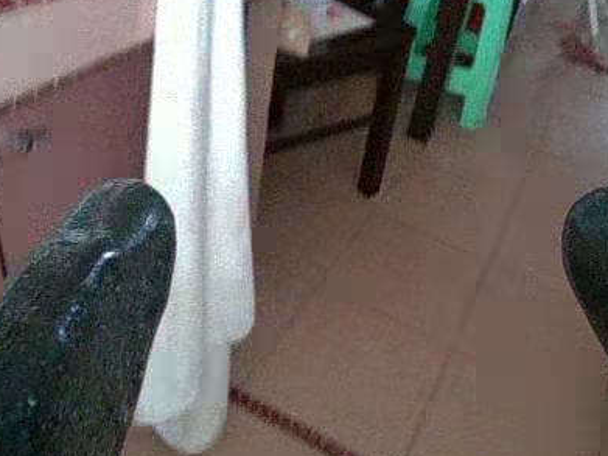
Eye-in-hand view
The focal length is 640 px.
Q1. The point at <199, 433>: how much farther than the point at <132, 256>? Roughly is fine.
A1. 82 centimeters

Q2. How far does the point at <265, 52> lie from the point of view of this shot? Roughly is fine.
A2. 79 centimeters

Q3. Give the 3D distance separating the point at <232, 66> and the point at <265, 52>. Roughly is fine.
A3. 21 centimeters

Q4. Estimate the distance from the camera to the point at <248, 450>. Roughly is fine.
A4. 93 centimeters

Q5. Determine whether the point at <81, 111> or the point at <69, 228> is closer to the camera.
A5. the point at <69, 228>

